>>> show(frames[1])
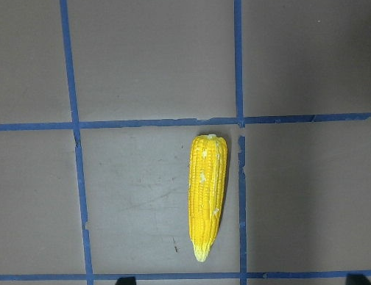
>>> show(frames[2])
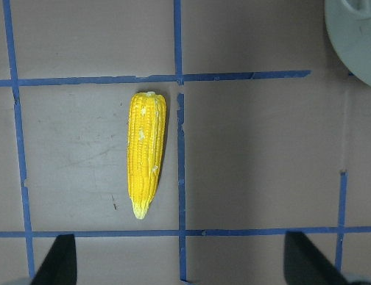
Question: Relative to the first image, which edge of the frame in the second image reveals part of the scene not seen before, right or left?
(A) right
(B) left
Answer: (A) right

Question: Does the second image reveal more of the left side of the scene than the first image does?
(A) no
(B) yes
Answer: (A) no

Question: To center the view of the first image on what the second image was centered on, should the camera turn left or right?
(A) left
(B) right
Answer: (B) right

